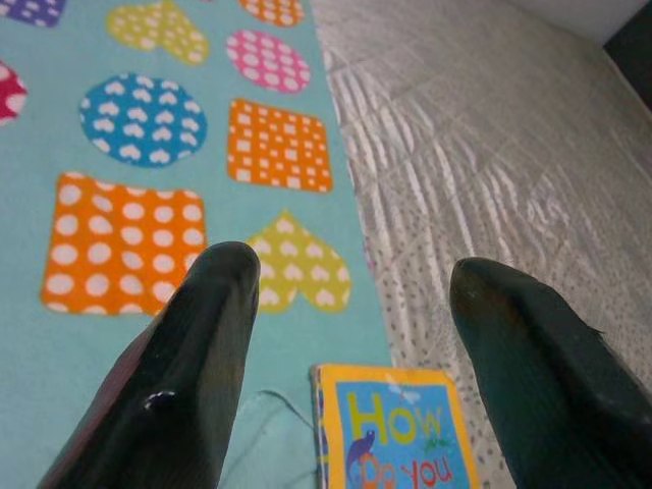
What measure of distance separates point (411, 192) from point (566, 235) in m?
0.332

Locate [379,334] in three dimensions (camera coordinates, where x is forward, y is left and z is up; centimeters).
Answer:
(44.7, -5.3, -9.8)

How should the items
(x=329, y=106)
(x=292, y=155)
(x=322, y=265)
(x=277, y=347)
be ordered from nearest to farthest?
(x=277, y=347), (x=322, y=265), (x=292, y=155), (x=329, y=106)

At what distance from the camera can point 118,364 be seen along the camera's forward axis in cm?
6.4

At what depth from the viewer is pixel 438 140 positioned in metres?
0.711

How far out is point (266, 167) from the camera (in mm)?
508

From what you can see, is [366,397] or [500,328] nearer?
[500,328]

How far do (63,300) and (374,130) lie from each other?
18.84 inches

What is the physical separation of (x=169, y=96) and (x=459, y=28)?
83.5cm

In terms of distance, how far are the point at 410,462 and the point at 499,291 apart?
1.154 feet

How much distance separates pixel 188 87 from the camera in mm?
522

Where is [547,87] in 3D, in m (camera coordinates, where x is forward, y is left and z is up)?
(1.093, -0.575, 0.417)

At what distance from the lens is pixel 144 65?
508 mm

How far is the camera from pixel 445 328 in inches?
19.51

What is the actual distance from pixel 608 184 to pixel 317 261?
807 millimetres

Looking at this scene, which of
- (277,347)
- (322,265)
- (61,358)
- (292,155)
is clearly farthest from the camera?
(292,155)

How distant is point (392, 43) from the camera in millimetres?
832

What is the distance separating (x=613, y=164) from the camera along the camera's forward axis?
3.317 ft

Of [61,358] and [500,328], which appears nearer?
[500,328]

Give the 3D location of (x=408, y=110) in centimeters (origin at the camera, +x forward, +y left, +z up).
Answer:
(72.0, -13.4, 23.3)

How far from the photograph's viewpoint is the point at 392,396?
0.404 meters

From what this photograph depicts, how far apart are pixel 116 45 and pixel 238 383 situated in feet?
1.833

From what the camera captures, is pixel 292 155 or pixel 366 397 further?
pixel 292 155
